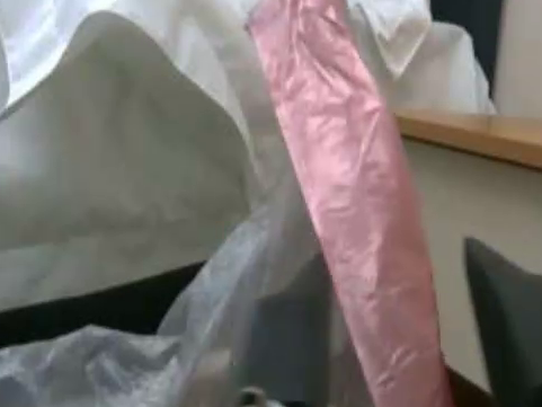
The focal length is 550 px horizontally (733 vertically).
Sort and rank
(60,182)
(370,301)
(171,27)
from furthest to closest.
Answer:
(60,182), (171,27), (370,301)

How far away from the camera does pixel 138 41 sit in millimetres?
383

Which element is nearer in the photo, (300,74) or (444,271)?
(300,74)

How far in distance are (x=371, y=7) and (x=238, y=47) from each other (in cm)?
29.7

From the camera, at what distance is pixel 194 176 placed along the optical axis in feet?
1.68

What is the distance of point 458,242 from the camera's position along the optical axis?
0.46 m

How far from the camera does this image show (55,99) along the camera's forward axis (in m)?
0.46

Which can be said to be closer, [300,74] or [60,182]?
[300,74]

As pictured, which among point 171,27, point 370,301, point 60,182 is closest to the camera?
point 370,301

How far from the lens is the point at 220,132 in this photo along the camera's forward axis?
47.1 centimetres

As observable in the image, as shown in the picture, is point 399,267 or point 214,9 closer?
point 399,267

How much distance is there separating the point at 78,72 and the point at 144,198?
0.10 metres

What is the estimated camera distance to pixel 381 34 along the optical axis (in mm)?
669

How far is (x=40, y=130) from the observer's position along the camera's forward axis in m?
0.46

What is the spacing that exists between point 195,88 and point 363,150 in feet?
1.04

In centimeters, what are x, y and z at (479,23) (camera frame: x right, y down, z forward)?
(31.7, -20.7, 79.8)

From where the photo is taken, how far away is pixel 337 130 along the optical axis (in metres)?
0.13

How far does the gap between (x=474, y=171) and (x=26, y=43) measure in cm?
34.7

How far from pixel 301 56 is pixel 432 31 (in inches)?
26.02

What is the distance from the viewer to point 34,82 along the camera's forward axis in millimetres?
374

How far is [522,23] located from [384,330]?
0.78 m

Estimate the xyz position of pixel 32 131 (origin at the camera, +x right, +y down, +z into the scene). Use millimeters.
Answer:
(-179, -41, 452)

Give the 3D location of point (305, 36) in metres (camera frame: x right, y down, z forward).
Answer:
(0.009, -0.030, 0.133)
